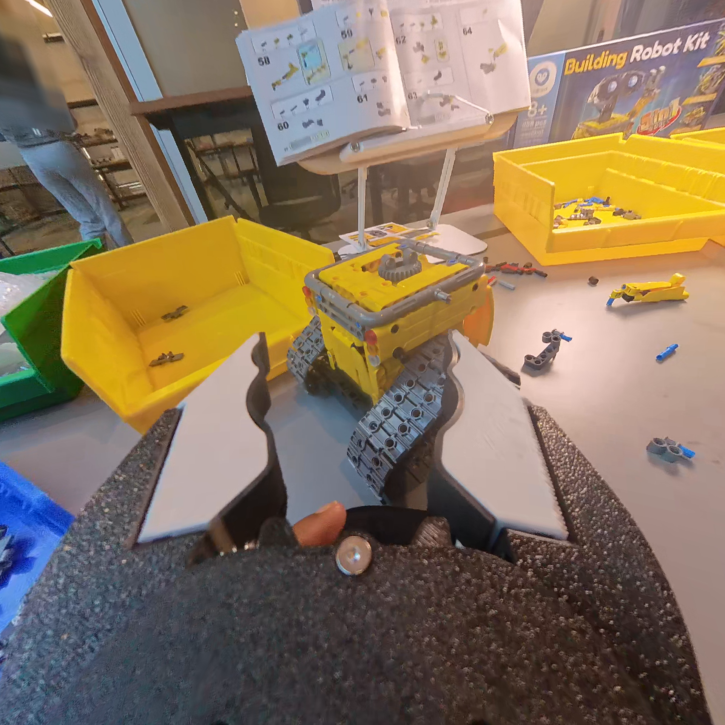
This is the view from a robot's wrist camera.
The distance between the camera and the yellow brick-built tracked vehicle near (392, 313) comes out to six inches.
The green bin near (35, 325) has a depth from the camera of twelve inches.
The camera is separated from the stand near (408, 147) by fifteen inches.
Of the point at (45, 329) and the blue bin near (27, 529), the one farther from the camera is the point at (45, 329).
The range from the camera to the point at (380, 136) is fifteen inches.
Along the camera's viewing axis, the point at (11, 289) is fourteen inches out.
